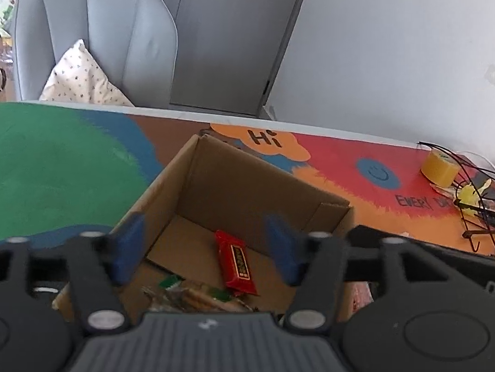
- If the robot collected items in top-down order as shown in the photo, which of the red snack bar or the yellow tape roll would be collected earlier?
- the yellow tape roll
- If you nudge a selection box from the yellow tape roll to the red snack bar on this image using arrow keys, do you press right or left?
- left
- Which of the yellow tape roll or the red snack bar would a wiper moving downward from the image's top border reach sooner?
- the yellow tape roll
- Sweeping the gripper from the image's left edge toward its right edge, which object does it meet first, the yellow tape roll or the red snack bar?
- the red snack bar
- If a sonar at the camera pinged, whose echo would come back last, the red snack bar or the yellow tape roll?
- the yellow tape roll
